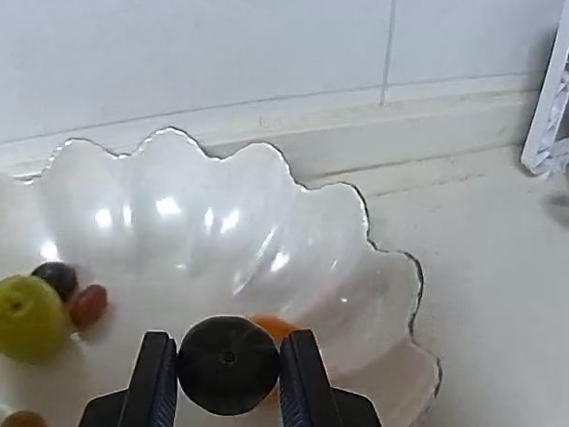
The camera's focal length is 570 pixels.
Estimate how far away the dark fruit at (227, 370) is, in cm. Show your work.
Real span ≈ 2.2 cm
Edges: (227, 316), (227, 415)
Span in the image = 415 − 316 = 99 px
Distance from the camera = focal length × real span ÷ span in the image = 570 × 2.2 ÷ 99 = 12.7 cm
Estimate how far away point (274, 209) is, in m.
0.339
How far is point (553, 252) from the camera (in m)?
0.366
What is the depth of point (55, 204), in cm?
35.0
